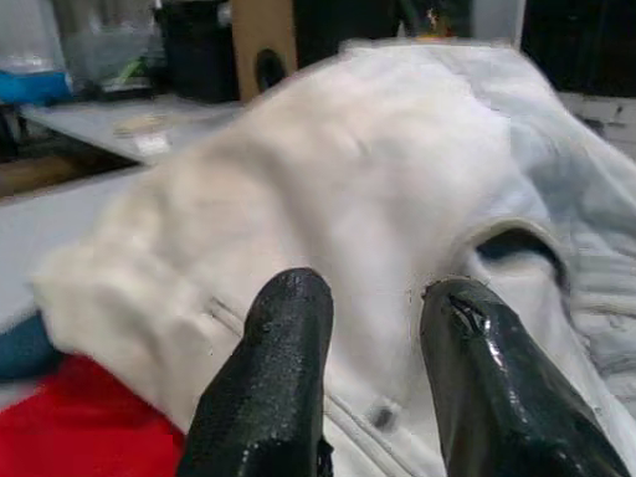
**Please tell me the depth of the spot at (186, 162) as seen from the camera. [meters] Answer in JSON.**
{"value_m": 0.347}

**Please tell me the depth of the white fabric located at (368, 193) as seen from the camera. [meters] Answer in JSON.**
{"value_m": 0.252}

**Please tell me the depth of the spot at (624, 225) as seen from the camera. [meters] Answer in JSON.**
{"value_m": 0.316}

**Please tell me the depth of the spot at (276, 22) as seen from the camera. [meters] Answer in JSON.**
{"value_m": 0.953}

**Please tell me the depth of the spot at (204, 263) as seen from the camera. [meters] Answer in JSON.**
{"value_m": 0.268}

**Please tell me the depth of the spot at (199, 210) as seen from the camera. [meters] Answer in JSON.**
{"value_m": 0.302}

